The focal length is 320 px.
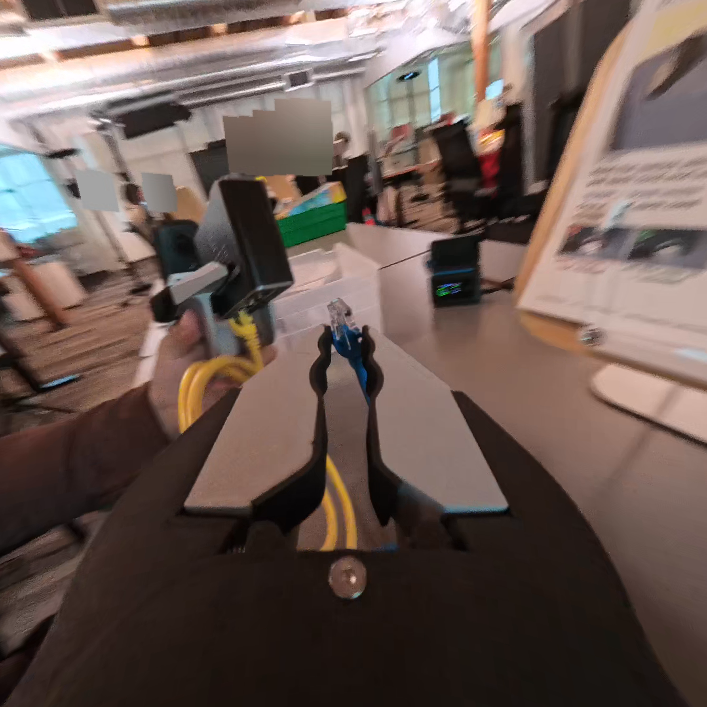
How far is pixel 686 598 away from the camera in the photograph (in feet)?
0.545

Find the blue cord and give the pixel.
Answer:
[347, 339]

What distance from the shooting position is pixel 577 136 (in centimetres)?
24.3

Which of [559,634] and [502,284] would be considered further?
[502,284]

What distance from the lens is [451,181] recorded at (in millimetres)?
2615

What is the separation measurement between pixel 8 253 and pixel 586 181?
212.67 inches

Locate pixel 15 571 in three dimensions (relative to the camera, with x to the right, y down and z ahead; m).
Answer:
(-1.233, 0.796, 1.120)

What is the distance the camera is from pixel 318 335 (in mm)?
122

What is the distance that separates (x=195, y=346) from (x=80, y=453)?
0.161 m

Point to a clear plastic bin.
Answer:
[337, 282]

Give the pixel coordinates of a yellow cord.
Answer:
[246, 331]

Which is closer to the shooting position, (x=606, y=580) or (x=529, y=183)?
(x=606, y=580)

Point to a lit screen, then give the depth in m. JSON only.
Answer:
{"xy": [454, 274], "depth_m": 0.474}

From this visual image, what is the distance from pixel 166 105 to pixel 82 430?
1.568 meters

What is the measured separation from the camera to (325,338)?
122 mm

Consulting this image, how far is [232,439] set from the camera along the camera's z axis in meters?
0.077

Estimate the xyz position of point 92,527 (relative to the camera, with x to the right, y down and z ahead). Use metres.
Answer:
(-0.952, 0.635, 1.127)

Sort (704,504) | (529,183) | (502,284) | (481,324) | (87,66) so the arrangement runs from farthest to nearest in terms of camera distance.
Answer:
(87,66), (529,183), (502,284), (481,324), (704,504)

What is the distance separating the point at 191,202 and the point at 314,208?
76.2 cm

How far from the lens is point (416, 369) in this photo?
105 mm

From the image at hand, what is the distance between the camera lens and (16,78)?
387.3 centimetres
